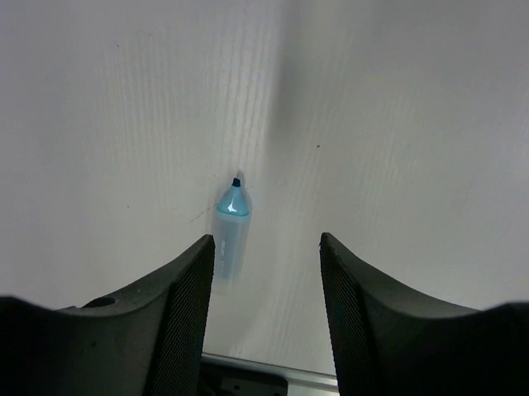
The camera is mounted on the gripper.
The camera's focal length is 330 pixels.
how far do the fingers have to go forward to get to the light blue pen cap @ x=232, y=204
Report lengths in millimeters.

61 millimeters from the fingertips.

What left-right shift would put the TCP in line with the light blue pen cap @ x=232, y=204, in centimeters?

Best guess: 2.4 centimeters left.

